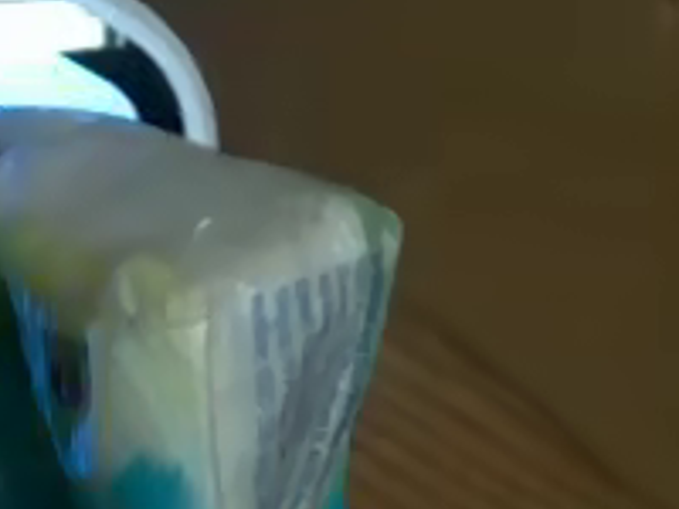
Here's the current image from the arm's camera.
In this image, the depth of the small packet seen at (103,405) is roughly 0.078 m.
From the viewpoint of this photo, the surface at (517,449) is 0.323 m away.
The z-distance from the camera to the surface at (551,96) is 0.252 m.
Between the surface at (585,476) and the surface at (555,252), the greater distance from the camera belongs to the surface at (585,476).
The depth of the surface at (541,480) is 0.327 m.
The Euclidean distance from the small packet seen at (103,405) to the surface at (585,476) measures 0.283 m.
